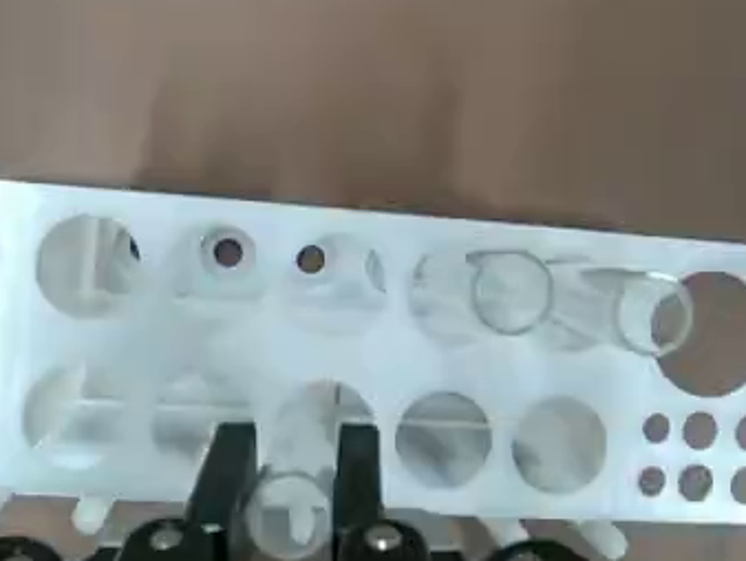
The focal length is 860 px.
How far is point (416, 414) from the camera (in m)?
0.200
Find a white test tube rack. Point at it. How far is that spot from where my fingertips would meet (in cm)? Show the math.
Where the fingertips would meet: at (300, 473), depth ≈ 15.6 cm
White test tube rack: at (398, 416), depth ≈ 19.5 cm
Forward = object depth − fingertip depth = 19.5 − 15.6 = 3.9 cm
Right of the fingertips ≈ 2.0 cm
Down from the fingertips ≈ -0.1 cm
Straight-line distance = √(forward² + right² + down²) = √(3.9² + 2.0² + (-0.1)²) = 4.4 cm
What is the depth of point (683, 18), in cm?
30.3
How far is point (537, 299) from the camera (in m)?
0.194
